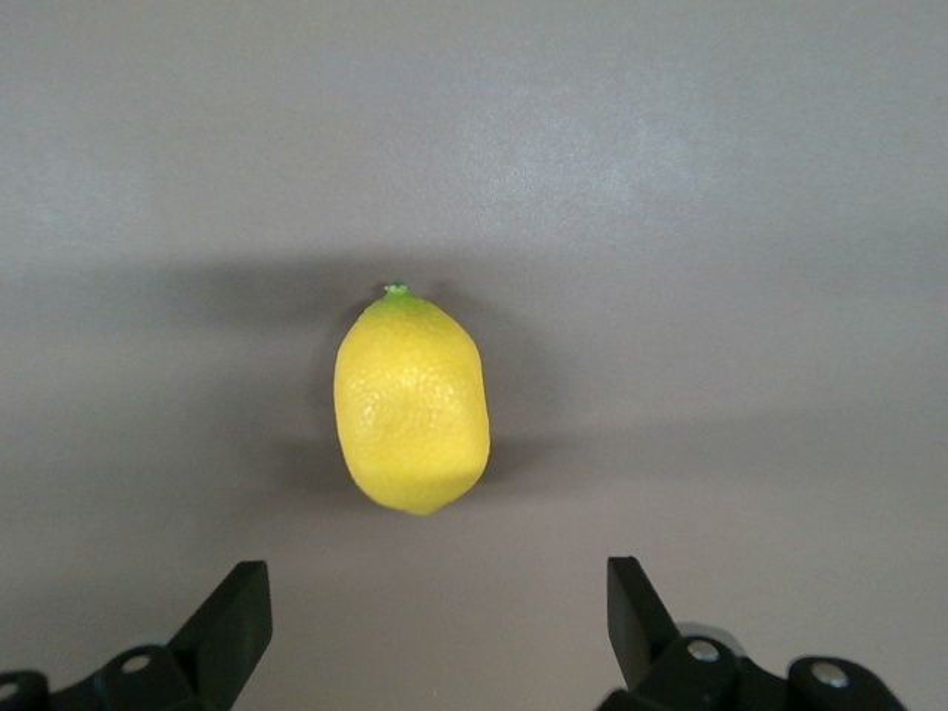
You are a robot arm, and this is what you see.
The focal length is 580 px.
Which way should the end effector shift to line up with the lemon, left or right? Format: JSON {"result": "left"}
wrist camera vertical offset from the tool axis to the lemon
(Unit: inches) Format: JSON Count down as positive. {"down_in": -1.5}
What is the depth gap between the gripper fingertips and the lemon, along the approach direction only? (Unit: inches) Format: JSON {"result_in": 1.9}
